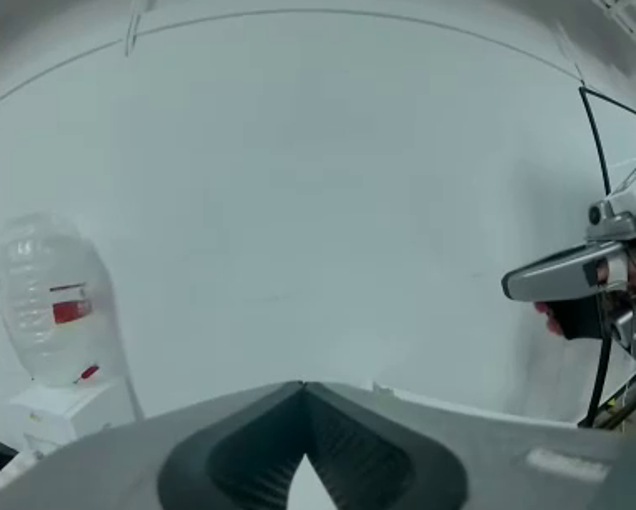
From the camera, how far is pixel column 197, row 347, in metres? It's roughly 0.695 metres from the lens.
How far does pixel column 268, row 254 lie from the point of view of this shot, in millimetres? Somewhere near 728 millimetres.
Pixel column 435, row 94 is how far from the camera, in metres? Depth: 0.807 metres.
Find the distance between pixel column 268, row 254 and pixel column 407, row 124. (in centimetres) Around 63.7 centimetres.
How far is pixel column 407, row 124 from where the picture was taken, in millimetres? I'd say 788 millimetres.
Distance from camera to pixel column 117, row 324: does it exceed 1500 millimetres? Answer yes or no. no
